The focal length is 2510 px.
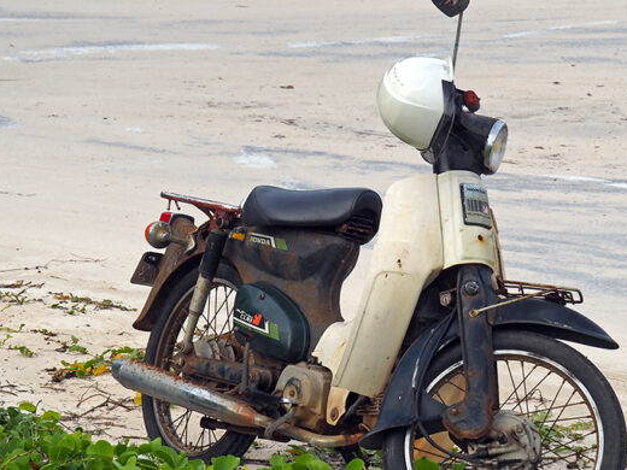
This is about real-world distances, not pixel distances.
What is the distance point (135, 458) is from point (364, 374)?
1.04 meters

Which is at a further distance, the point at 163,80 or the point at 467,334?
the point at 163,80

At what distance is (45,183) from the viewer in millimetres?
20198

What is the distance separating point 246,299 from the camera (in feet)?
30.1

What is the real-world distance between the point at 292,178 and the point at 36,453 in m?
12.6

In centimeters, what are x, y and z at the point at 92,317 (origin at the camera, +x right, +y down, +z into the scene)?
(-114, 43, 1297)

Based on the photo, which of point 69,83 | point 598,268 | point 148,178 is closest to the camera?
point 598,268

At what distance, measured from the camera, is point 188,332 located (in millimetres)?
9616

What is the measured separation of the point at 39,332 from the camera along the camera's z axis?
12.4 metres

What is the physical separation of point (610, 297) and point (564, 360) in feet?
22.0

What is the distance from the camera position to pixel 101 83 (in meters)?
30.5

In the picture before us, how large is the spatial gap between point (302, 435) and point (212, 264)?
118 cm

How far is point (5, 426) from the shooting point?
30.1 ft

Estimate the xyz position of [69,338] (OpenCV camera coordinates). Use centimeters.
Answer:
(-120, 51, 1233)

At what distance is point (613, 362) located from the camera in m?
11.9

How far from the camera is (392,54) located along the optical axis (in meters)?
33.9

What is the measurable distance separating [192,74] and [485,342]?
2426 centimetres

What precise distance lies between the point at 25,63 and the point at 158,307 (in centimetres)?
2429

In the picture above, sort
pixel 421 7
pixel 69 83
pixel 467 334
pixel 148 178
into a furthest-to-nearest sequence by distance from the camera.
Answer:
pixel 421 7 → pixel 69 83 → pixel 148 178 → pixel 467 334

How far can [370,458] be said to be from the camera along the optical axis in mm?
9282

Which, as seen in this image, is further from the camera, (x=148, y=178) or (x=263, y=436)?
(x=148, y=178)

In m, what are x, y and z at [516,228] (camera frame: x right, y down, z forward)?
(1.38, -0.05, 17.10)

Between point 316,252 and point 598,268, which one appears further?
point 598,268
